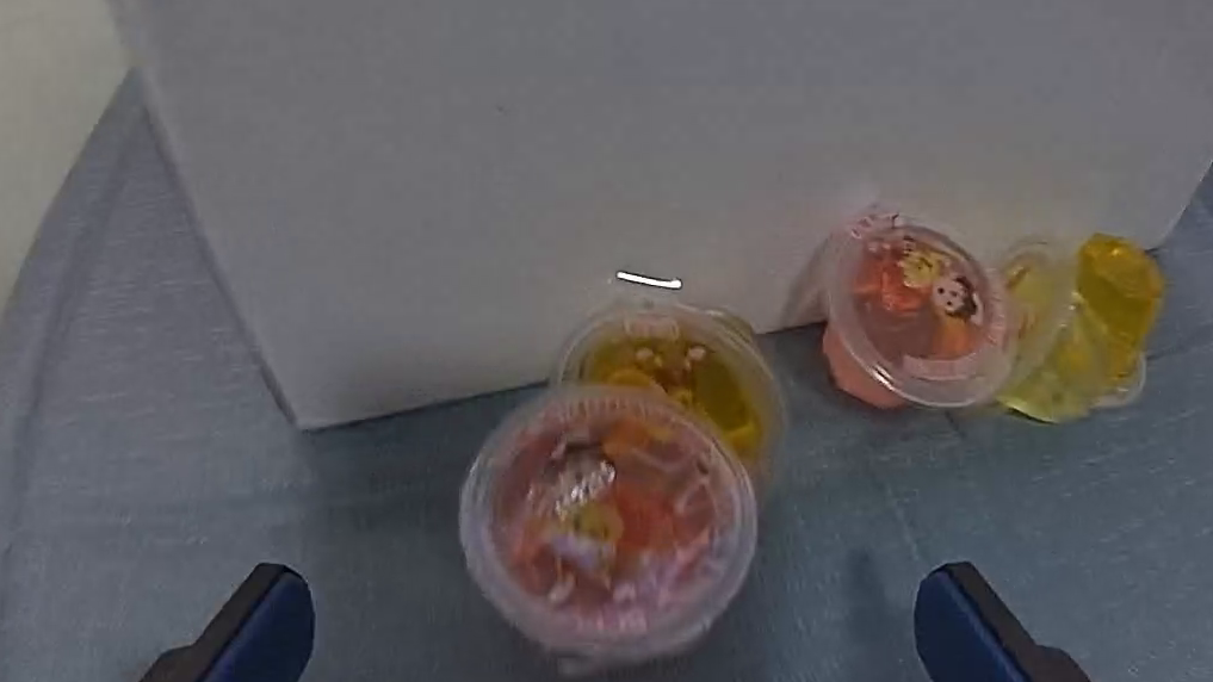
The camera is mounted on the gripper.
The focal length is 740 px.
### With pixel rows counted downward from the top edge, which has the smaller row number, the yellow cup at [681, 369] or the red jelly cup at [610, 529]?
the yellow cup

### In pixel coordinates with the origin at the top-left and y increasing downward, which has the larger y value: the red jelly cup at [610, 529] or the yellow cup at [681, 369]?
the red jelly cup

